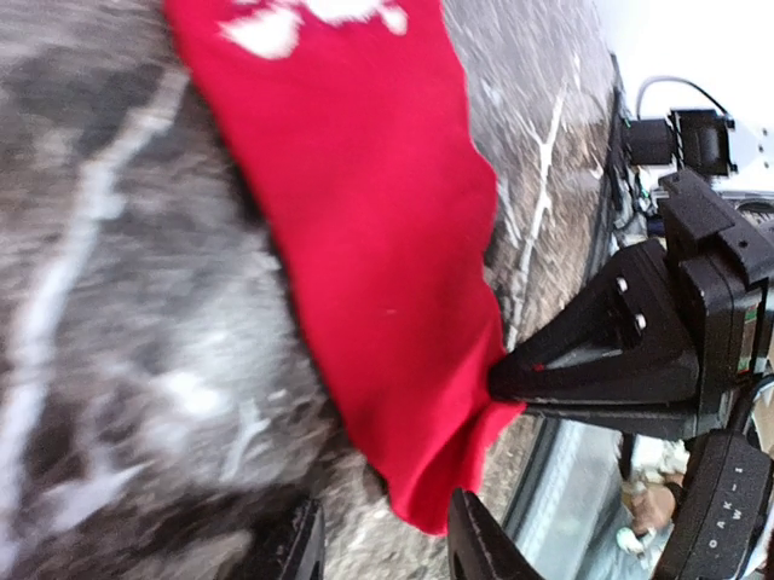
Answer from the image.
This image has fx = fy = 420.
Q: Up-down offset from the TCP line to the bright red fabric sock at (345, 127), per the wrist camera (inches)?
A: Up: 3.2 inches
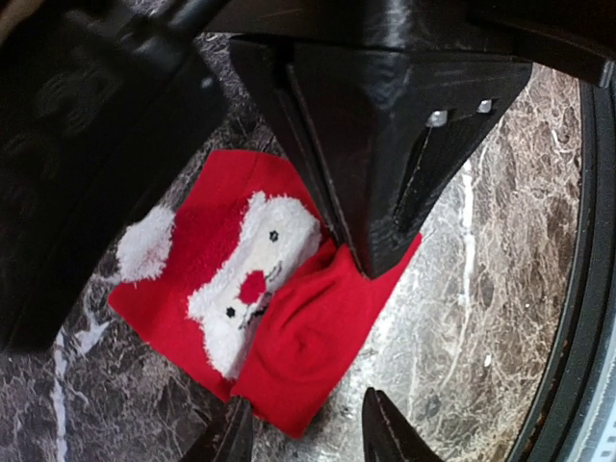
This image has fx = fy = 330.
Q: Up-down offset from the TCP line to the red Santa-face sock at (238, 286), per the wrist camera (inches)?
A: Up: 0.9 inches
